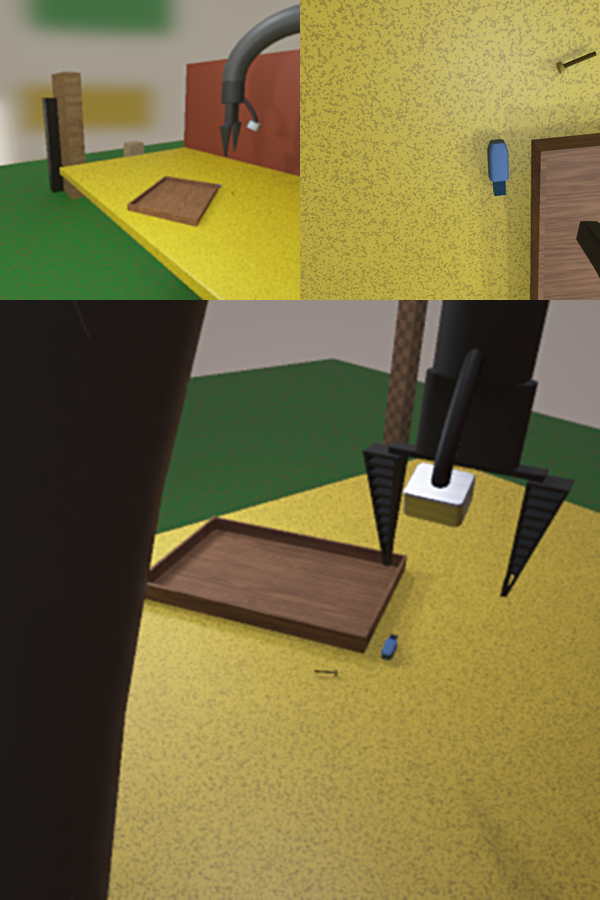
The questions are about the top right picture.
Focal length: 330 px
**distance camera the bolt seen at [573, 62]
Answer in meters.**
0.203 m

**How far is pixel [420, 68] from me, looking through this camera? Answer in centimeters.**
20.3 cm

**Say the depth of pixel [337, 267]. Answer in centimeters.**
25.7 cm

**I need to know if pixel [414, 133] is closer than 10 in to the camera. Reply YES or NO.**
YES

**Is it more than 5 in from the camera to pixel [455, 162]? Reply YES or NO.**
YES

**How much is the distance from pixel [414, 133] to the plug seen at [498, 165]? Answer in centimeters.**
5.9 cm

